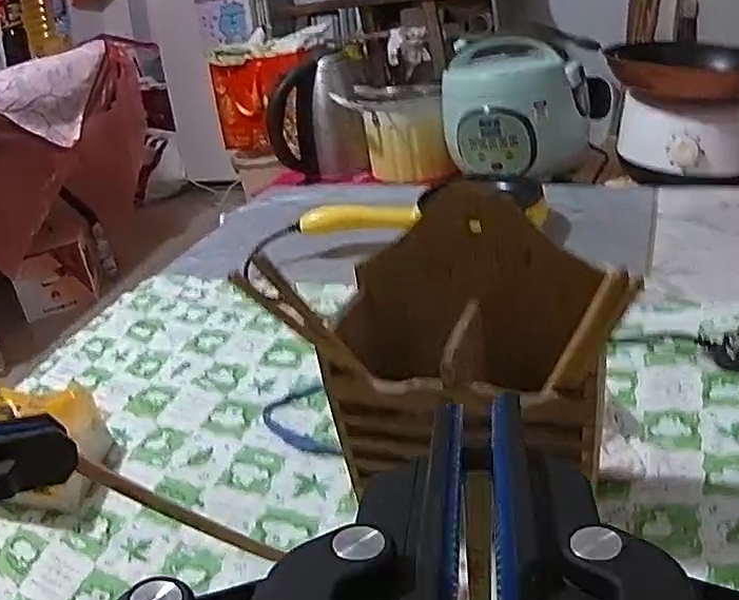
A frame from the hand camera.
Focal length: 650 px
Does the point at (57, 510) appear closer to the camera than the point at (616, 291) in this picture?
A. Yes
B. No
B
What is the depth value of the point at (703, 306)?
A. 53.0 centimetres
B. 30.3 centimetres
A
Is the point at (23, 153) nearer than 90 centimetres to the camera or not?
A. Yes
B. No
B
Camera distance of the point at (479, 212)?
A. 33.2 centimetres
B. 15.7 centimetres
A
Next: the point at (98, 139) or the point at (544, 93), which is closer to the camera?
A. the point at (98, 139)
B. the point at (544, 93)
B
